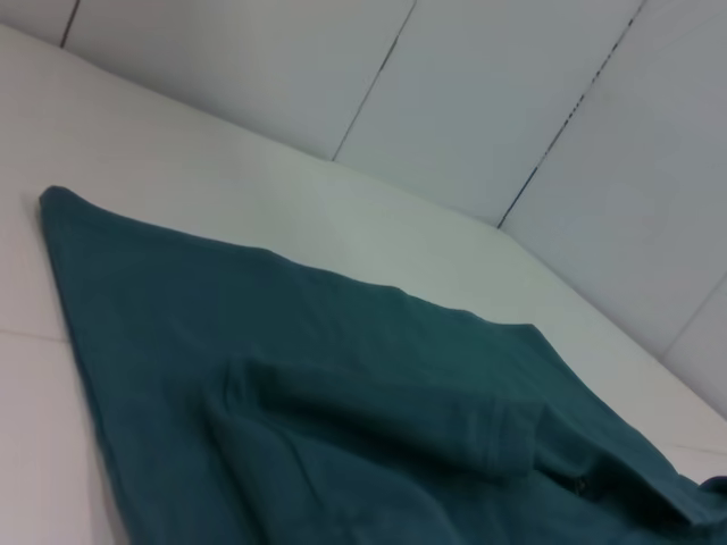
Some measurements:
### If I'm looking through this camera, how far away is point (x=383, y=214)? Reply in plain English.
Its depth is about 0.899 m.

### If I'm looking through this camera, how far away is point (x=256, y=126)? Reply in plain English.
Its depth is about 0.939 m.

### If I'm looking through this camera, how far away is point (x=445, y=343)? Reply in plain English.
Its depth is about 0.599 m.

### If I'm looking through this camera, how far away is point (x=703, y=451)? Reply in plain English.
Its depth is about 0.723 m.

### If I'm looking through this camera, how far away is point (x=422, y=449)? Reply in plain English.
Its depth is about 0.400 m.

### If I'm looking through this camera, how far away is point (x=591, y=51)? Reply in plain English.
Its depth is about 1.114 m.

